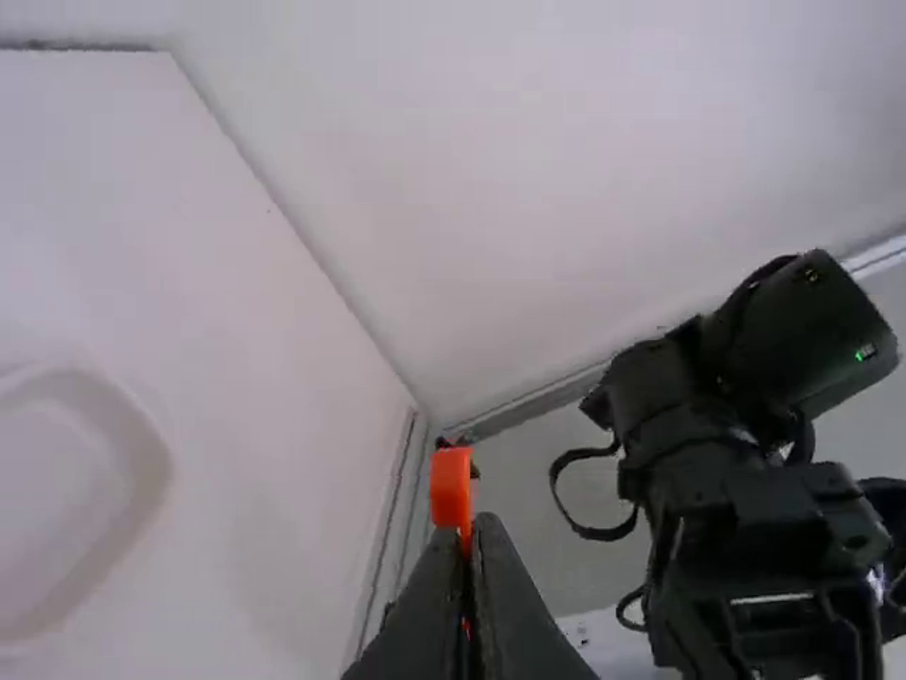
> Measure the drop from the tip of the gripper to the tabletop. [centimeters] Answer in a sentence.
To bring its tips level with the tabletop, the hand must descend 37.5 cm.
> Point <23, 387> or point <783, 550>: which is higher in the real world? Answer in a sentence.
The one that's higher is point <783, 550>.
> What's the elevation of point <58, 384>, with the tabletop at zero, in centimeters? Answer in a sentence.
Point <58, 384> is 2.0 cm above the tabletop.
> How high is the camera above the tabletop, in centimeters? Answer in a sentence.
The lens's height over the tabletop is 41.5 cm.
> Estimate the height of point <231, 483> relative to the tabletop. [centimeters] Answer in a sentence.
Point <231, 483> is 0.0 cm above the tabletop.
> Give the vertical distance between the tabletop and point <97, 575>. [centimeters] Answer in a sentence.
Point <97, 575> is 2.7 cm above the tabletop.
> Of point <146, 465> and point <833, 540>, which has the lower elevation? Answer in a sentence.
The one that's lower is point <146, 465>.
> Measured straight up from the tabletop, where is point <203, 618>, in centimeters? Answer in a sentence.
Measured up from the tabletop, point <203, 618> is at 0.0 cm.
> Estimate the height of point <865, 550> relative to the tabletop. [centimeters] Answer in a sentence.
Measured up from the tabletop, point <865, 550> is at 45.1 cm.
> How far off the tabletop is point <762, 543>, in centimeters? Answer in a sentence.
Point <762, 543> is 42.3 cm above the tabletop.
